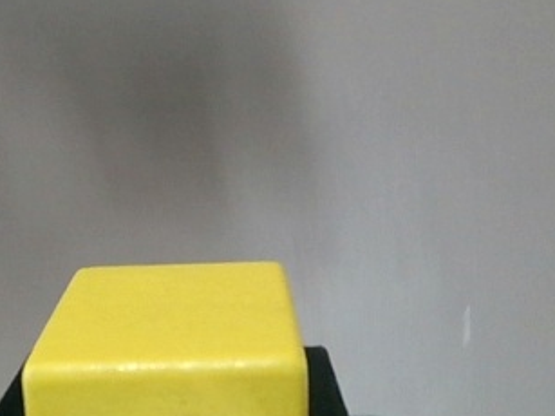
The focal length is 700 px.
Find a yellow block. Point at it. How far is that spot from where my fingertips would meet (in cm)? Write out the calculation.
Where the fingertips would meet: pixel (179, 380), depth ≈ 16.4 cm
Yellow block: pixel (167, 377), depth ≈ 12.6 cm
Forward = object depth - fingertip depth = 12.6 - 16.4 = -3.8 cm
Right of the fingertips ≈ 0.0 cm
Down from the fingertips ≈ -1.5 cm
Total distance = √(forward² + right² + down²) = √((-3.8)² + 0.0² + (-1.5)²) = 4.1 cm
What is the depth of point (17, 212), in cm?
33.1
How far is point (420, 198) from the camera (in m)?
0.32
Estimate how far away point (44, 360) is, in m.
0.13
